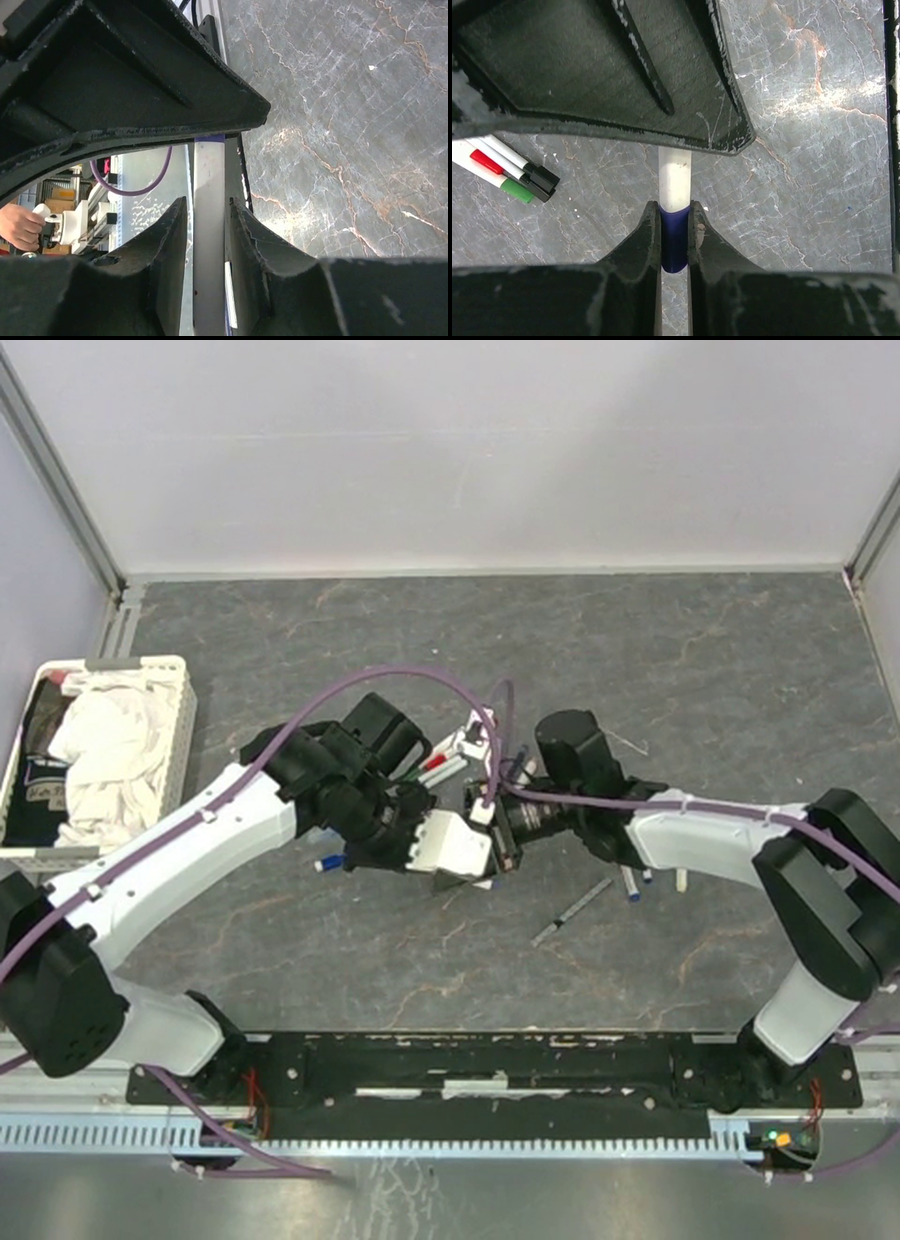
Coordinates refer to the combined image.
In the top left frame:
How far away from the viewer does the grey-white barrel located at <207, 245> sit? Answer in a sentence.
Its depth is about 122 millimeters.
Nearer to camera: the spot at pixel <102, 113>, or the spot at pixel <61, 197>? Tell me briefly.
the spot at pixel <102, 113>
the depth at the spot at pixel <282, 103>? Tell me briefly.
Close to 308 millimeters.
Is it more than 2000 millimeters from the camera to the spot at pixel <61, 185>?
yes
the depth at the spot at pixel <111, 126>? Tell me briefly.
About 104 millimeters.
